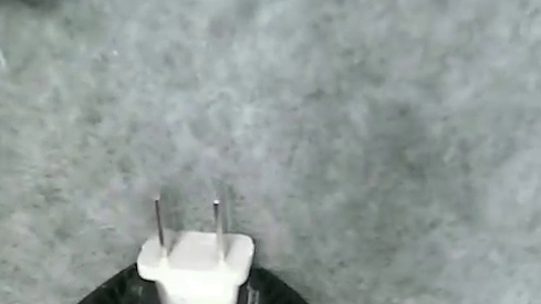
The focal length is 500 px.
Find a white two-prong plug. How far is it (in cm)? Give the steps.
Location: (199, 270)
Opposite edges: (138, 270), (237, 297)
Size in pixels = √((237 − 138)² + (297 − 270)²) = 103 px
Real size ≈ 2.2 cm
Distance = focal length × real size / size in pixels = 500 × 2.2 / 103 = 10.7 cm
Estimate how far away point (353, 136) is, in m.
0.10
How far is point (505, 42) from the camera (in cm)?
9.7
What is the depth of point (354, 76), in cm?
9.9
